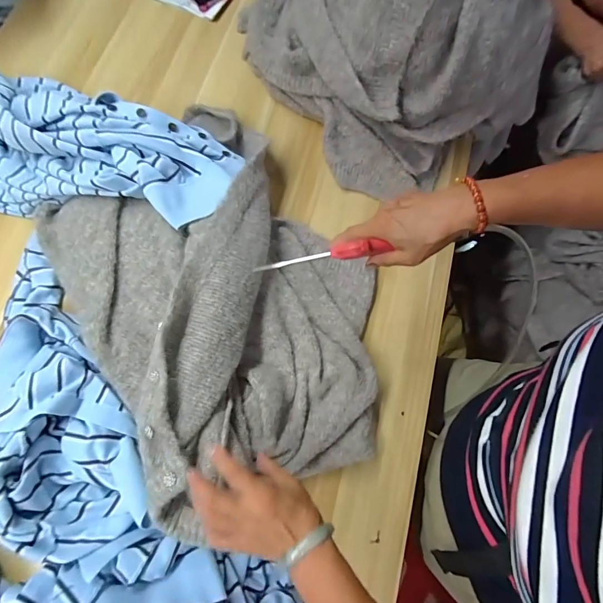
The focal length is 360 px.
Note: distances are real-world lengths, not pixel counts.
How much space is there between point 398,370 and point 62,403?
488 mm

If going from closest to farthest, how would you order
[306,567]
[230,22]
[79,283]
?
[306,567]
[79,283]
[230,22]

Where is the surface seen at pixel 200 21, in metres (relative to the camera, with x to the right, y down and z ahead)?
(-0.217, -0.601, 0.775)

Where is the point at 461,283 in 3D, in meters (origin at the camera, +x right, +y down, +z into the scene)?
(0.586, -0.066, 1.317)

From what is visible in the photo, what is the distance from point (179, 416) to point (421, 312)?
392 millimetres

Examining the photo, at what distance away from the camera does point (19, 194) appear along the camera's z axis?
58.7cm

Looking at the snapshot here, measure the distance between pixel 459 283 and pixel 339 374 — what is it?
3.197 ft

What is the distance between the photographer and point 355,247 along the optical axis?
39.3 centimetres

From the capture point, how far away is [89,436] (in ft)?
1.590

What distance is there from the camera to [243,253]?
0.512 metres

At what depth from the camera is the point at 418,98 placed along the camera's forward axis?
1.918 feet

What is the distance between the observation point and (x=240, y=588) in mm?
459

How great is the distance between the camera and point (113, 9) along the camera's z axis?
100.6 centimetres

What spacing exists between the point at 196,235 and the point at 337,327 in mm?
251

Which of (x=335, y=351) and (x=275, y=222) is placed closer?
(x=335, y=351)

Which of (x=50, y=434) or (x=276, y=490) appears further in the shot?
(x=50, y=434)

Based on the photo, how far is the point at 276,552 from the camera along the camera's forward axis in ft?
1.212

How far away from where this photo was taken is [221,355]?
461 mm

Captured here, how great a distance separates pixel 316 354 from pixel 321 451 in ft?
0.440

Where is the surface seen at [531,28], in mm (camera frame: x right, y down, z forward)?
(373, -443, 585)

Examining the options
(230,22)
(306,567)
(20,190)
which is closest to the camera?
(306,567)

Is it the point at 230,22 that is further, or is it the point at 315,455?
the point at 230,22

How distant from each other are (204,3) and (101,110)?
1.315 feet
